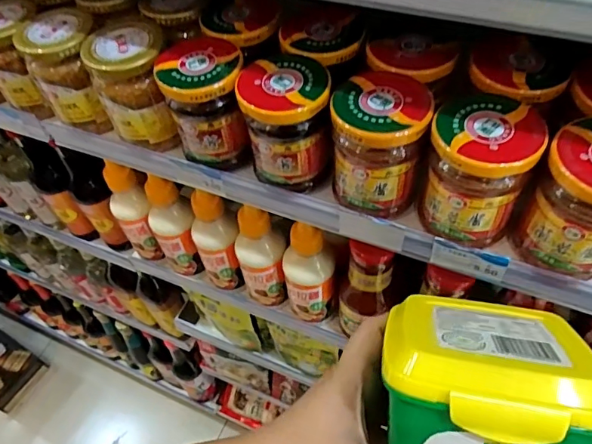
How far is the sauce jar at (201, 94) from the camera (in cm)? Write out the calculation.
Endpoints: (201, 35), (201, 164)
True size ≈ 10.1 cm
Size in pixels = 164 - 35 = 129 px
Focal length ≈ 480 px
Depth = focal length × true size / size in pixels = 480 × 10.1 / 129 = 37.6 cm
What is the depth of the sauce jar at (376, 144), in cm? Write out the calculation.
Endpoints: (384, 71), (384, 218)
True size ≈ 10.4 cm
Size in pixels = 218 - 71 = 147 px
Depth = focal length × true size / size in pixels = 480 × 10.4 / 147 = 34.0 cm
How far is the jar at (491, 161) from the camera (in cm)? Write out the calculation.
Endpoints: (504, 96), (455, 243)
True size ≈ 10.2 cm
Size in pixels = √((504 - 455)² + (243 - 96)²) = 155 px
Depth = focal length × true size / size in pixels = 480 × 10.2 / 155 = 31.6 cm
